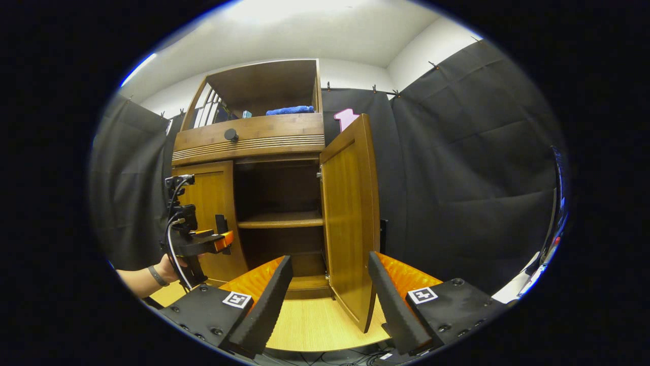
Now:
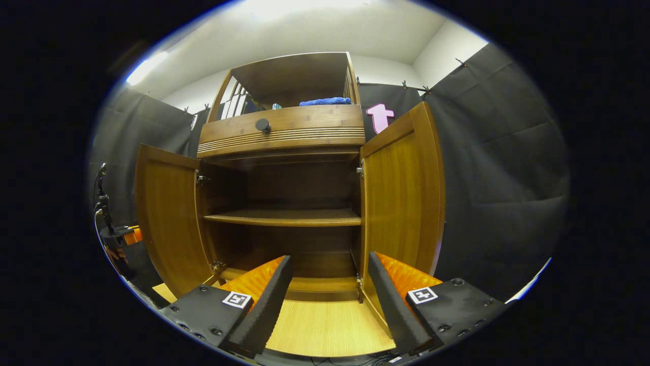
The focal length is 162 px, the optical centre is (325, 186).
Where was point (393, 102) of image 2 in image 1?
[362, 106]
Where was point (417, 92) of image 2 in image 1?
[386, 96]
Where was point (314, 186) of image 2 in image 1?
[282, 190]
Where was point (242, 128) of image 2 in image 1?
[212, 137]
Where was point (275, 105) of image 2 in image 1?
[245, 113]
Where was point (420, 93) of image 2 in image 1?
[389, 97]
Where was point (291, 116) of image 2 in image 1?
[257, 126]
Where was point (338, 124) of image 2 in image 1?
[300, 132]
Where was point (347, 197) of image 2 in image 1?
[316, 199]
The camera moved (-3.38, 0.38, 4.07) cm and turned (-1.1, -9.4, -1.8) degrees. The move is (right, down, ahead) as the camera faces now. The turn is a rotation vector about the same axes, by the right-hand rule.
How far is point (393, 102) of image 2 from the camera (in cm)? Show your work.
Match in image 1: (362, 106)
Lens distortion: too large to triangulate
Depth: about 101.6 cm
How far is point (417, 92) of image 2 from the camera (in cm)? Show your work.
Match in image 1: (386, 96)
Lens distortion: too large to triangulate
Depth: about 101.3 cm
